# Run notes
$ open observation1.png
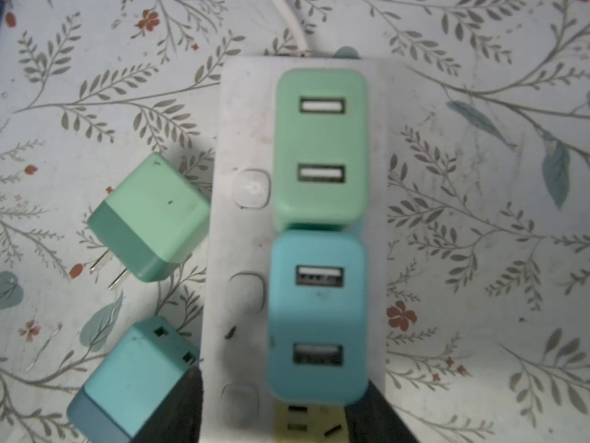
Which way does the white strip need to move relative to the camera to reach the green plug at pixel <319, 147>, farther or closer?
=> Closer
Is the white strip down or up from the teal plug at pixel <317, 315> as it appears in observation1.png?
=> Up
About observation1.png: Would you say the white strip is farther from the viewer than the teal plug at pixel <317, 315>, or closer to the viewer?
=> Farther
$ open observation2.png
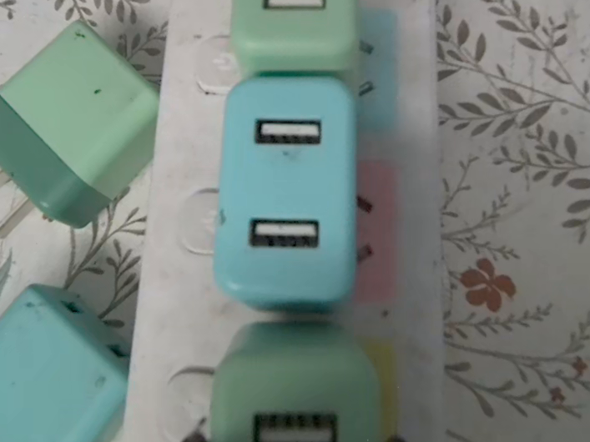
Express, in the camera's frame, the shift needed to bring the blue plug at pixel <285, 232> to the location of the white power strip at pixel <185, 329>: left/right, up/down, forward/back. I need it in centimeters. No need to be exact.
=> 3 centimeters to the left, then 3 centimeters down, then 4 centimeters forward
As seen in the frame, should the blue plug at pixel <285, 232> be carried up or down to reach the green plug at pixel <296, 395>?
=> Down
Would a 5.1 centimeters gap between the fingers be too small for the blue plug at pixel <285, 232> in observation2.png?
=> Nope
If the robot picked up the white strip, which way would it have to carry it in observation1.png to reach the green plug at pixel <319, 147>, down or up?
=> Up
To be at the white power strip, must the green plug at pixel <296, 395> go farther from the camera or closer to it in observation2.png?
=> Farther
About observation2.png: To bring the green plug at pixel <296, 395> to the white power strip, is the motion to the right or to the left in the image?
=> Left
